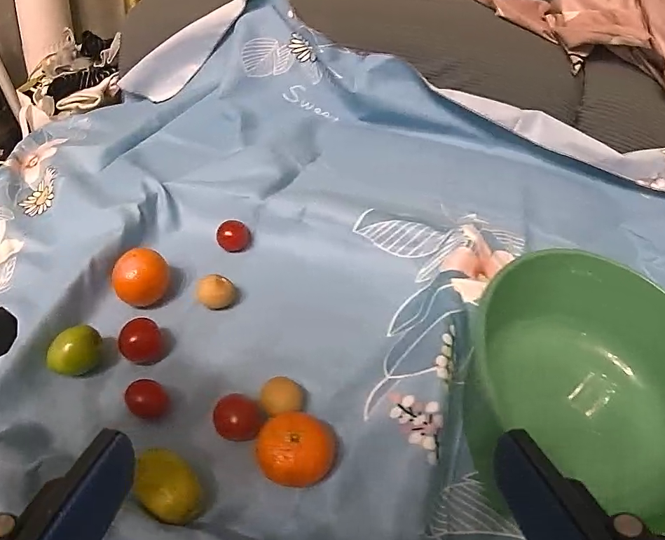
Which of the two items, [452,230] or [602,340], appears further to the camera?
[452,230]

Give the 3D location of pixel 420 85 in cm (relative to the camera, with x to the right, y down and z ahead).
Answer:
(11.9, -25.1, 53.7)

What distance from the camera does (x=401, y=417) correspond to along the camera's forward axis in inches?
9.17

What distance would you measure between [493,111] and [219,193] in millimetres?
380

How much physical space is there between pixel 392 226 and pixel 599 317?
0.184 meters

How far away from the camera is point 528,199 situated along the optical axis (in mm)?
450

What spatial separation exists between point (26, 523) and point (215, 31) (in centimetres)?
67.4

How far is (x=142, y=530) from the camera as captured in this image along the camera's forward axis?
0.547ft

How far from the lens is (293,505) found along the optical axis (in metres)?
0.207

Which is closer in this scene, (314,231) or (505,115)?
(314,231)

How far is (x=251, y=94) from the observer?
566mm

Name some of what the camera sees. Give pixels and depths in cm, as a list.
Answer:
- empty green bowl (607, 385): 27.3 cm
- blue flowered cloth (303, 190): 40.4 cm
- yellow-green fruit (168, 484): 18.7 cm
- grey sofa (457, 29): 53.0 cm
- green fruit (73, 349): 24.8 cm

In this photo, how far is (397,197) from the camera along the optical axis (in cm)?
42.7

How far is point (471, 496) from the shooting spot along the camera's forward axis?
21.4cm

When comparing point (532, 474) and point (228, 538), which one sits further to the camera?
point (228, 538)

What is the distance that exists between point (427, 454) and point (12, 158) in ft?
1.943

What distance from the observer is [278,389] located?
0.245 m

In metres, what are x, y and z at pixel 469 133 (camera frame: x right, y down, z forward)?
(0.190, -0.193, 0.559)
